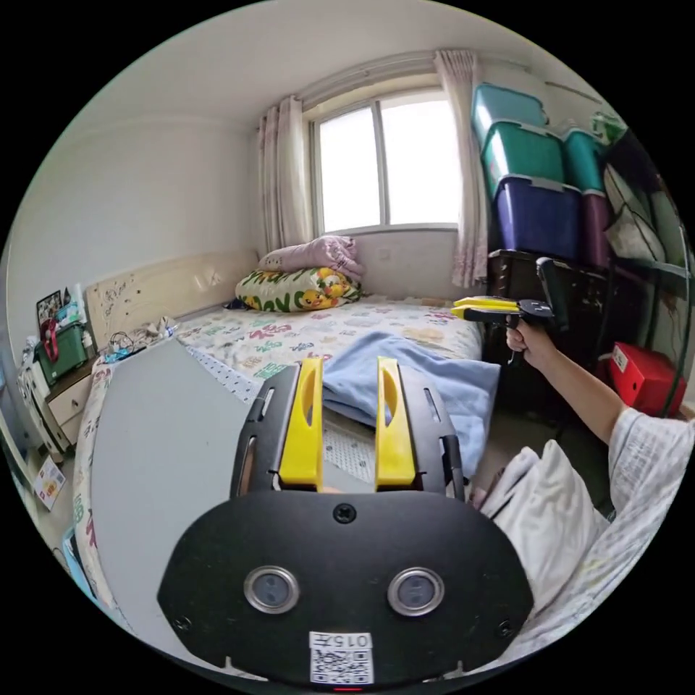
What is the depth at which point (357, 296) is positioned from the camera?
1.968 m

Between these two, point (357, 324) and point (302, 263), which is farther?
point (302, 263)

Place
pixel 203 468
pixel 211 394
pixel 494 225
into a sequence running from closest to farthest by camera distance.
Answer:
pixel 203 468 → pixel 211 394 → pixel 494 225

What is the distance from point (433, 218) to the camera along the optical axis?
5.481 feet

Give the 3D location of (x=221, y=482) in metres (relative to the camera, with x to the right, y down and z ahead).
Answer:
(-0.255, 0.250, 0.308)

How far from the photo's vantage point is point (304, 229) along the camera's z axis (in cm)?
209.5

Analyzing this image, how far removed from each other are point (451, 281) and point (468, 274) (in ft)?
0.787

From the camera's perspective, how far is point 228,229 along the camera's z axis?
220.2cm

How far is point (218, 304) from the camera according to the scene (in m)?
2.223

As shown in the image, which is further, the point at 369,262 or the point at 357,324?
the point at 369,262

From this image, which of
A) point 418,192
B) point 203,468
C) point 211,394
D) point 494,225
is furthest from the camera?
point 418,192

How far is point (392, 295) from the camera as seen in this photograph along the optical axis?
2067 millimetres

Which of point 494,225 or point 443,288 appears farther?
point 443,288

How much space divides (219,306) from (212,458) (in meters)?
2.362

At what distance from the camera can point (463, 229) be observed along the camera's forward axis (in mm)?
1280

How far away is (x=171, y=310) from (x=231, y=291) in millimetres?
835

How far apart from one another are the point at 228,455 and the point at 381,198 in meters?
2.464

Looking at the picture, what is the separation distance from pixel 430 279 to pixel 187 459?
6.869ft

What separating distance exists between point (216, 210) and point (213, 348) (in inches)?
94.16

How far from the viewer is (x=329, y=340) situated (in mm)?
981

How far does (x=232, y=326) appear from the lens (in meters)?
1.358

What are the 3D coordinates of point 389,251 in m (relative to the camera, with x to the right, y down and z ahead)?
(0.394, -1.048, 1.873)

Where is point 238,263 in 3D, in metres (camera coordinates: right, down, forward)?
(-1.537, -1.276, 2.394)
